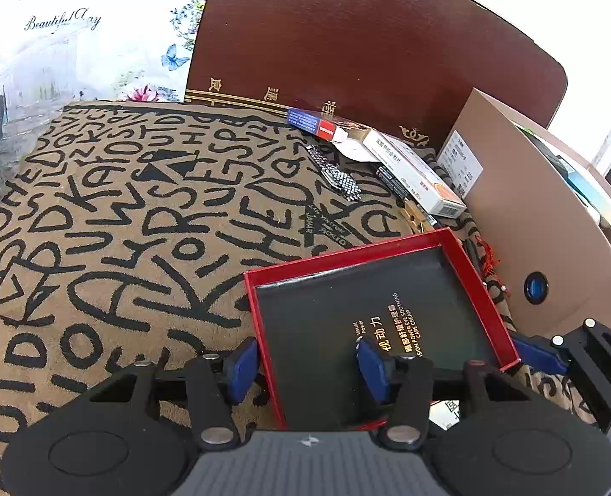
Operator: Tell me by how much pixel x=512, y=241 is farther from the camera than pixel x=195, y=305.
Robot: Around 0.055 m deeper.
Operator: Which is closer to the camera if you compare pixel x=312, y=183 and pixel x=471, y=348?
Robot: Pixel x=471, y=348 is nearer the lens.
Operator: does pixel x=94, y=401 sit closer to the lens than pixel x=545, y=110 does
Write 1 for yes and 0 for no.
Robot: 1
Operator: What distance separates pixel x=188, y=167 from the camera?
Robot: Approximately 0.267 m.
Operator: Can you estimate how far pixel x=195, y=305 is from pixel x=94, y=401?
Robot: ~0.112 m
